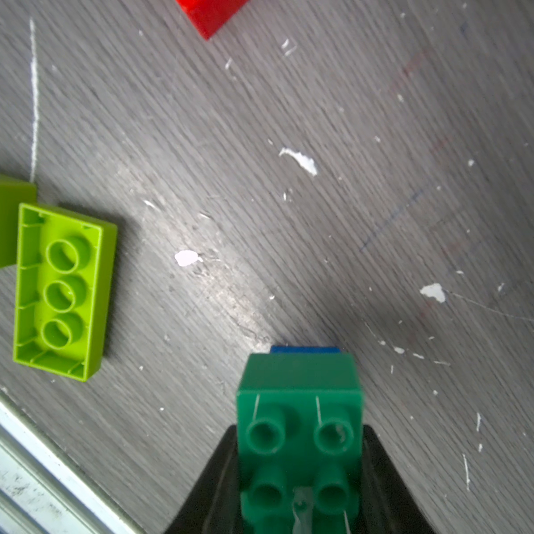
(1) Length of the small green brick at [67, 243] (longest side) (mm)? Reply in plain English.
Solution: Physically, the small green brick at [67, 243] is about 66 mm in length.
